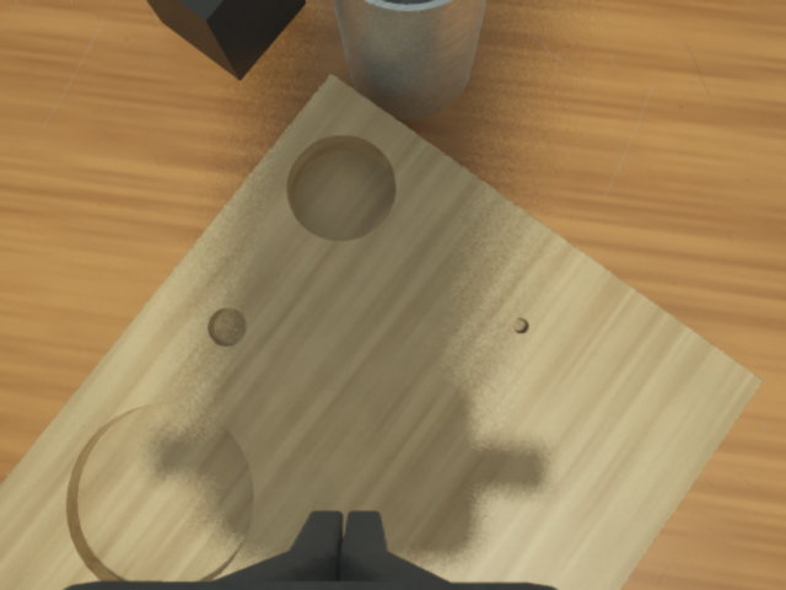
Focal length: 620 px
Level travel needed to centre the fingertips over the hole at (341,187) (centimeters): 9.5 centimeters
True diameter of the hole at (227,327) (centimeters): 1.1 centimeters
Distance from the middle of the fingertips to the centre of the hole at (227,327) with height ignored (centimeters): 6.6 centimeters
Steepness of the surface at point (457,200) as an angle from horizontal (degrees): 0 degrees
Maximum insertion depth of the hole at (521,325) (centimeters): 0.5 centimeters
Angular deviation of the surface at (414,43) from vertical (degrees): 0 degrees
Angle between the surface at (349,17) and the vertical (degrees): 1 degree
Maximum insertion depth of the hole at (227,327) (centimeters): 0.5 centimeters
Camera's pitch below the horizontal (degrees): 82 degrees
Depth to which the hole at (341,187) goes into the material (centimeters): 1.3 centimeters
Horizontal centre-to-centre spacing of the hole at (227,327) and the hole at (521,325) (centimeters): 8.6 centimeters
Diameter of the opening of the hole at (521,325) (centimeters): 0.5 centimeters
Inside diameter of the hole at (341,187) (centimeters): 3.3 centimeters
